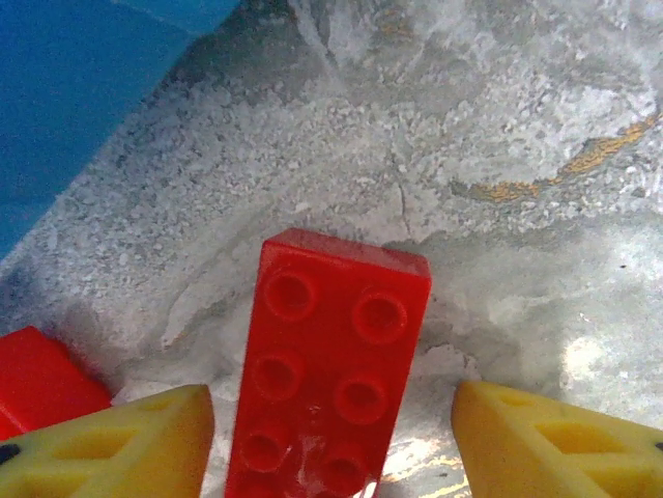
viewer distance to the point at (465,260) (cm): 8.7
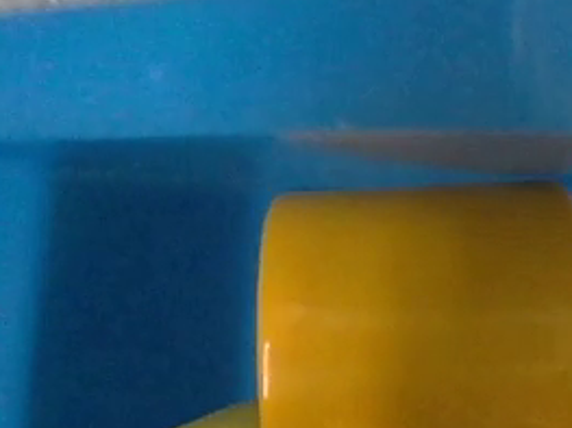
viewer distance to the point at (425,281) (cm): 8.0
